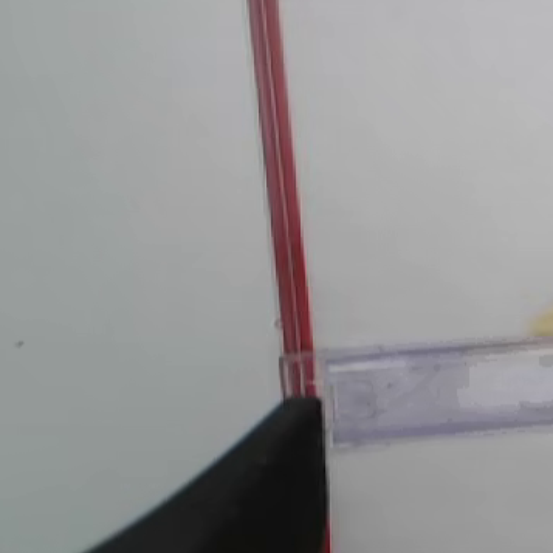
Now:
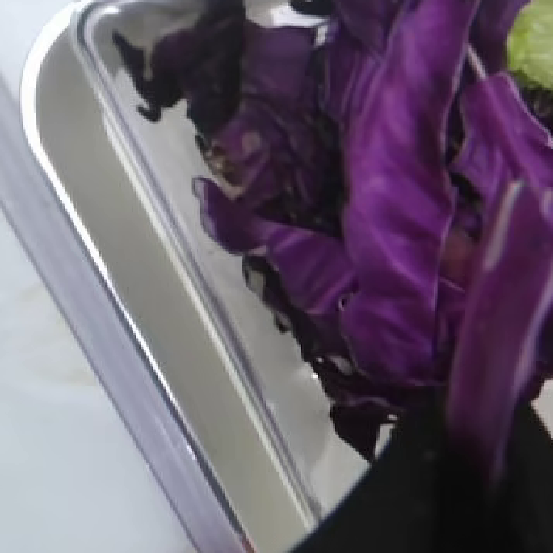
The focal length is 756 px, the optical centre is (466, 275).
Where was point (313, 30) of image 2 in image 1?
out of view
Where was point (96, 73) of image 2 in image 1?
out of view
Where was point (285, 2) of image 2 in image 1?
out of view
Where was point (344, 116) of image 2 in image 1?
out of view
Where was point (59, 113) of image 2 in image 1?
out of view
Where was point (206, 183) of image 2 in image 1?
out of view
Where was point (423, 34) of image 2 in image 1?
out of view
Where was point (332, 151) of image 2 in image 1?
out of view
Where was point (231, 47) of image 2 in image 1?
out of view
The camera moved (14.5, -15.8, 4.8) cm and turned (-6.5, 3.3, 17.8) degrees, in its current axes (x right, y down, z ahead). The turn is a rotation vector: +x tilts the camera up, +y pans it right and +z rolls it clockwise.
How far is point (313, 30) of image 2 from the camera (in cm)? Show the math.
Same point in image 1: out of view, so can't triangulate
Depth by eye ≈ 18.0 cm
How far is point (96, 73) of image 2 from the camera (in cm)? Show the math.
Same point in image 1: out of view, so can't triangulate
Depth by eye ≈ 19.3 cm
